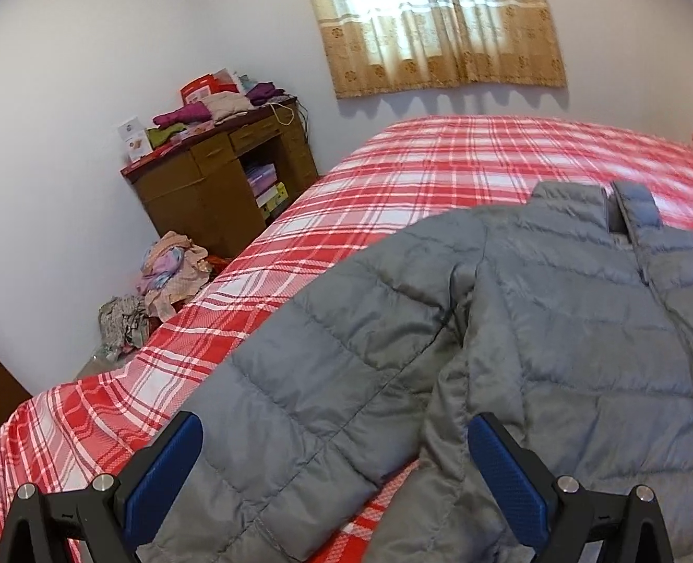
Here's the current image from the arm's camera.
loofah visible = N
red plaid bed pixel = (435, 170)
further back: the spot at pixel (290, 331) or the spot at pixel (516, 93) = the spot at pixel (516, 93)
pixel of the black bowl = not in this picture
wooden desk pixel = (222, 180)
